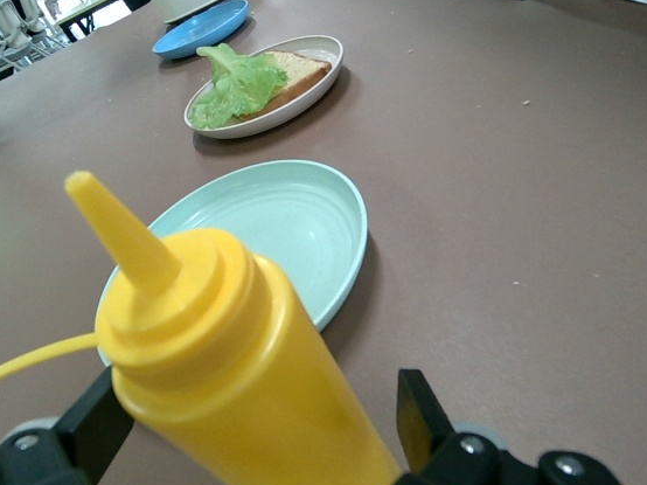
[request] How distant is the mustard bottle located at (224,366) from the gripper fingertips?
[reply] 3 in
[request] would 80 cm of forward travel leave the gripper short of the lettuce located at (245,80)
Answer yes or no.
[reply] no
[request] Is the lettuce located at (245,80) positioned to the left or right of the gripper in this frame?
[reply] left
